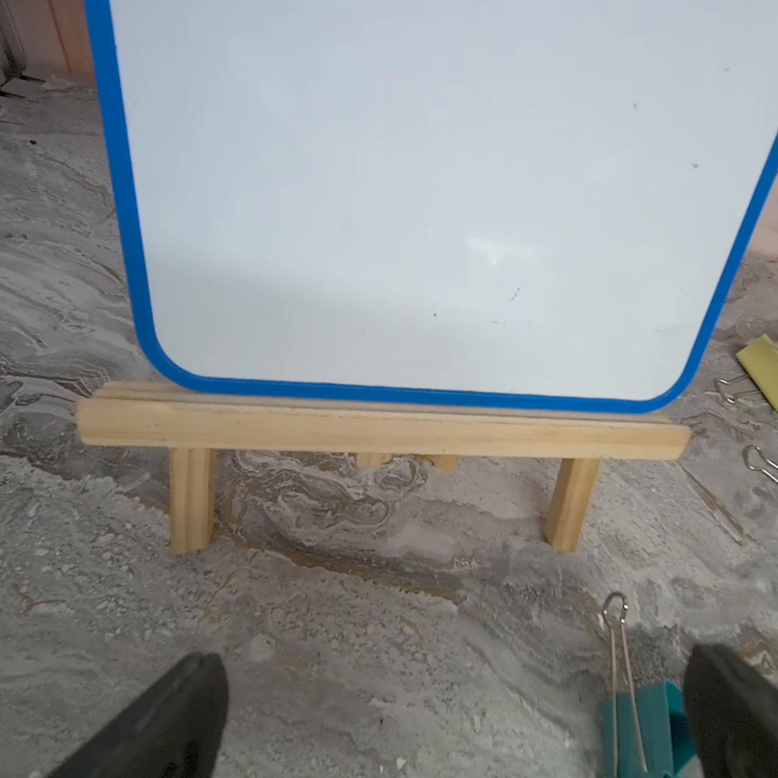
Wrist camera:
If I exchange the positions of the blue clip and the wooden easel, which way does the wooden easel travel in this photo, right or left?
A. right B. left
A
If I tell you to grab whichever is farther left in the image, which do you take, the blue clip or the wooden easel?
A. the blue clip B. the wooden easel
B
